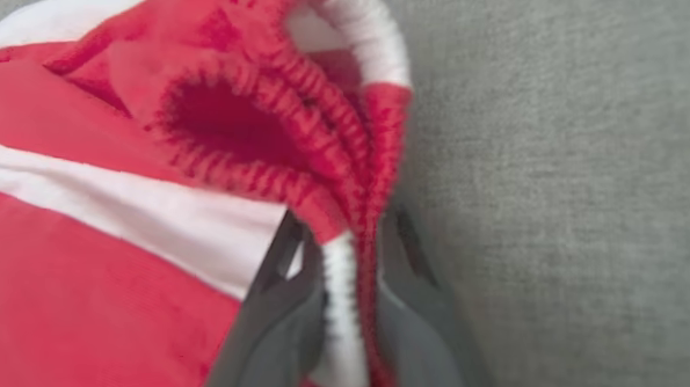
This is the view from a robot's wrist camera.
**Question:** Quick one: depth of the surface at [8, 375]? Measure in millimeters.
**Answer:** About 169 mm.

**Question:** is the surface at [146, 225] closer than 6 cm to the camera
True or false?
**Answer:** False.

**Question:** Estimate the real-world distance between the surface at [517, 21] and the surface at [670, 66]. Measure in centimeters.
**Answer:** About 2.6 cm.

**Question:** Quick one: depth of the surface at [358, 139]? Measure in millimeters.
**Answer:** About 92 mm.

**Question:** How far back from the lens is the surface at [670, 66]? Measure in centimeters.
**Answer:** About 8.2 cm.

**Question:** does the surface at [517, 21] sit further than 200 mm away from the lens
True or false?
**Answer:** False.

